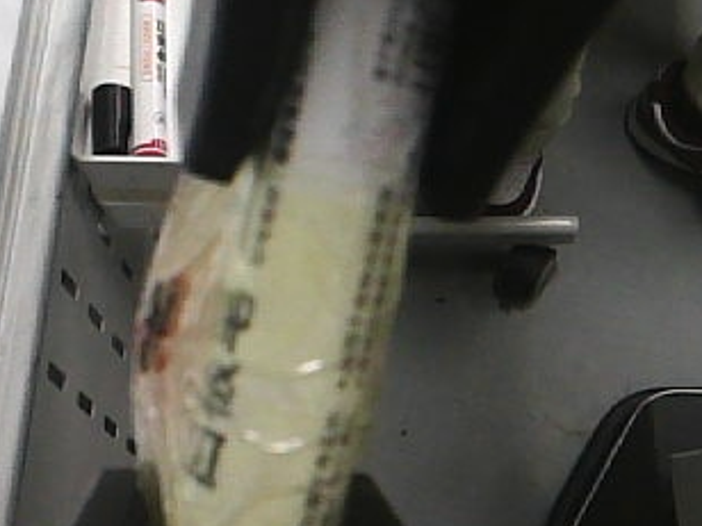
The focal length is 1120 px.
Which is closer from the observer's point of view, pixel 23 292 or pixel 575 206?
pixel 23 292

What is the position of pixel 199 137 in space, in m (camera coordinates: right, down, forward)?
(-0.013, -0.011, 0.094)

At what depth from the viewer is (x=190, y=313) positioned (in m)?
0.102

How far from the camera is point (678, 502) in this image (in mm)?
888

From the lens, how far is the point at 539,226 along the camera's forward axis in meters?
1.114

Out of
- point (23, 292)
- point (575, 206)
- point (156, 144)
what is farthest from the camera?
point (575, 206)

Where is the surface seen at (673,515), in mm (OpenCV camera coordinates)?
(247, 195, 911)

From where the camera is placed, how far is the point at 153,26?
1.581ft

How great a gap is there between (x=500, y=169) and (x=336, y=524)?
0.116 ft

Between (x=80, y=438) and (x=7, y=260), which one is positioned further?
(x=80, y=438)

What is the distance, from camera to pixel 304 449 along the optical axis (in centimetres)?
9.8

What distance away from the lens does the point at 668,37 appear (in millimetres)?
1285

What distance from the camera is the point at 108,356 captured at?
1.699 feet

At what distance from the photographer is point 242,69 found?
8.8 centimetres

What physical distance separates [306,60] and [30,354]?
0.196 meters

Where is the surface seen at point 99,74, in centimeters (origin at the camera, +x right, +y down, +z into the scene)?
(-10.8, -8.1, 47.2)

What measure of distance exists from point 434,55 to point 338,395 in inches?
1.19

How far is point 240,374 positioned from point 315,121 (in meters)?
0.023

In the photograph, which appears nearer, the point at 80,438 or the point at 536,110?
the point at 536,110

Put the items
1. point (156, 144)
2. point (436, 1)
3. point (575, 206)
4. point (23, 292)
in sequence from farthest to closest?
point (575, 206) → point (156, 144) → point (23, 292) → point (436, 1)

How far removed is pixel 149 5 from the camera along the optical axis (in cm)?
48.5

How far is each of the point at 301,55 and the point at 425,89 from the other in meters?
0.011
